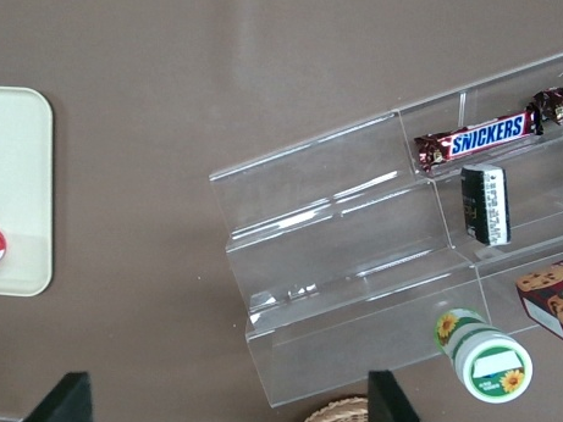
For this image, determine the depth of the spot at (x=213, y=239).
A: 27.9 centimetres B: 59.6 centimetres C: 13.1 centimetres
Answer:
B
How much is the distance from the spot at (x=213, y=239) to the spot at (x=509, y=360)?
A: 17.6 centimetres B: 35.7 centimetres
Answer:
B
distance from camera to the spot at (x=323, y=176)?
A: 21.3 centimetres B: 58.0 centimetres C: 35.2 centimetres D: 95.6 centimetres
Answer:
B
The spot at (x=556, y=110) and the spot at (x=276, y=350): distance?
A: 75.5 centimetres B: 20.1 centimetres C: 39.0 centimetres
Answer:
C
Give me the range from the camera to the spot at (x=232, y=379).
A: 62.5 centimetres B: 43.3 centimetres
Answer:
A
